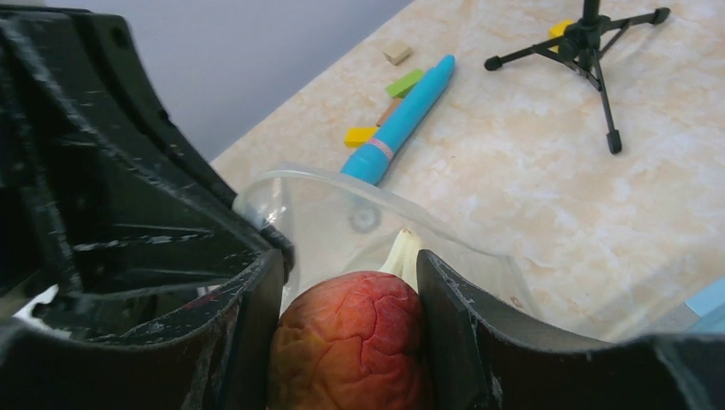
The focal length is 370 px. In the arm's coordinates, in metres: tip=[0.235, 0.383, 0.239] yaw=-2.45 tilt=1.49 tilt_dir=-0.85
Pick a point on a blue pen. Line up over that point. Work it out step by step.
Blue pen: pixel (368, 161)
Where the gripper would land: (448, 370)
Gap right in the picture ≈ -0.052 m
Gap up in the picture ≈ 0.220 m
Picture right, in the arm's axes = (cos(yaw), sin(yaw)) = (cos(-2.45), sin(-2.45)) = (-0.770, -0.638)
Picture up, in the arm's axes = (-sin(yaw), cos(yaw)) = (0.638, -0.770)
Move = gap right × picture right + gap up × picture up = -0.052 × (-0.770, -0.638) + 0.220 × (0.638, -0.770) = (0.180, -0.136) m
Goal = tip + move = (0.235, 0.383) + (0.180, -0.136) = (0.415, 0.247) m
Distance to move = √(0.180² + (-0.136)²) = 0.226 m
Lined up already (within 0.02 m)? 0.226 ≥ 0.02, so no
